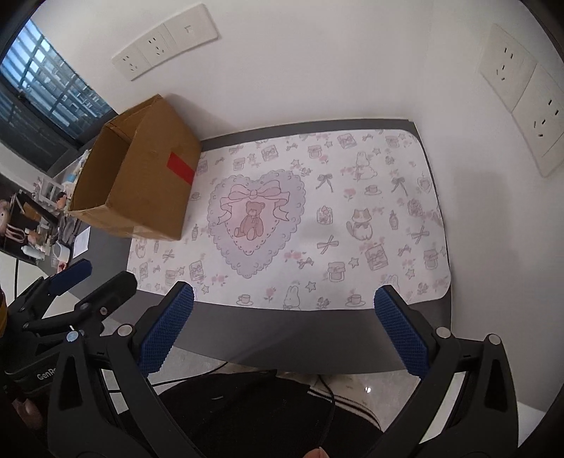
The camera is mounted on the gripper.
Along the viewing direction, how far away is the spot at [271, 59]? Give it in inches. 13 inches.
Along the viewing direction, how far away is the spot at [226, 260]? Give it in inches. 17 inches.
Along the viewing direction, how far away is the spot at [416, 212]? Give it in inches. 15 inches.
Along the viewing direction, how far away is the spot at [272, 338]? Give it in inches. 14 inches.
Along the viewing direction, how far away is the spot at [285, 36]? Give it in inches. 11 inches.
